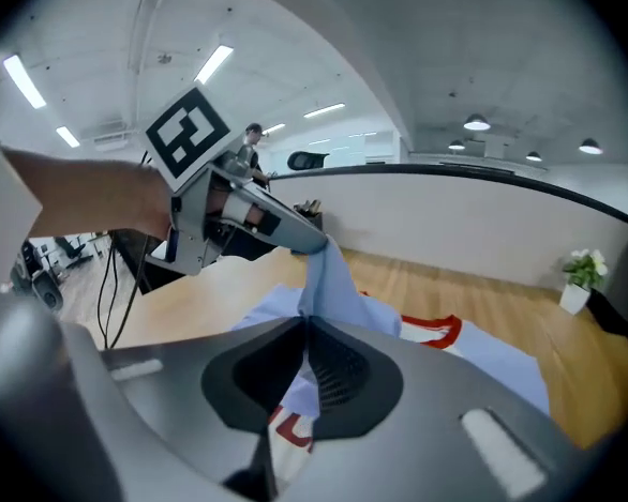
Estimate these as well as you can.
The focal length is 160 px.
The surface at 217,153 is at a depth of 3 inches.
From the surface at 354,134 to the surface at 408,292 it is 206 inches.
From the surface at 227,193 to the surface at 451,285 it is 18 inches.
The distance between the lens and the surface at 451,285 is 12 inches.
